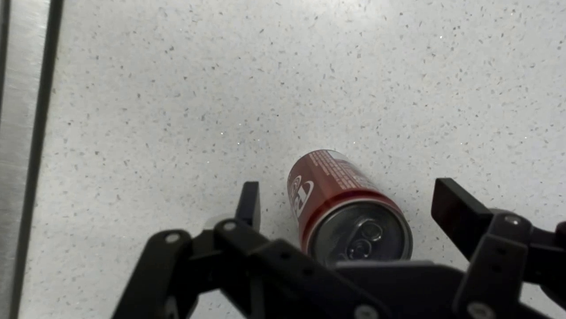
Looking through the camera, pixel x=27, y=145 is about 8.7 in away.
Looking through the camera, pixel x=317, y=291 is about 3.1 in away.
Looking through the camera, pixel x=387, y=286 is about 3.5 in away.
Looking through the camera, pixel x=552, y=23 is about 10.0 in away.
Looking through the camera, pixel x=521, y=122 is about 10.6 in away.
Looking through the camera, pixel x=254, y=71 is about 9.4 in away.
